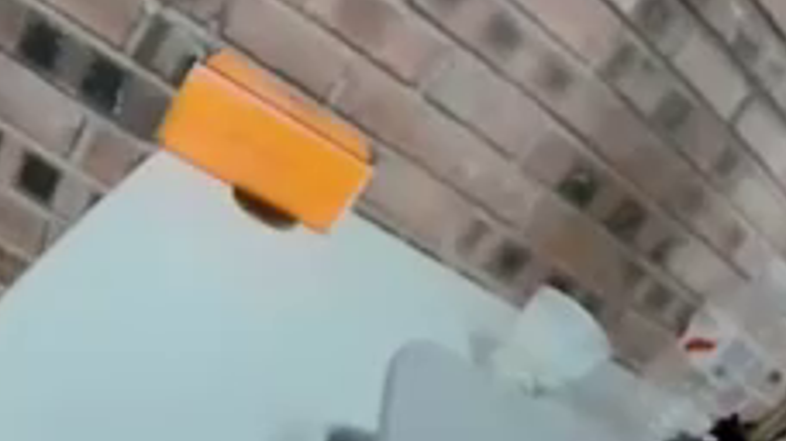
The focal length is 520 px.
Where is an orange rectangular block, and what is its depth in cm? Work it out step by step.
Pixel: (267, 139)
Edges: (177, 87), (356, 198)
Size in pixels = √((356 − 177)² + (198 − 87)²) = 211 px
Real size ≈ 14.8 cm
Distance from the camera = focal length × real size ÷ size in pixels = 520 × 14.8 ÷ 211 = 36.5 cm
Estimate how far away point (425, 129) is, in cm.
45.7
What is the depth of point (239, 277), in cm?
28.9
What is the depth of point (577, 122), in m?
0.48
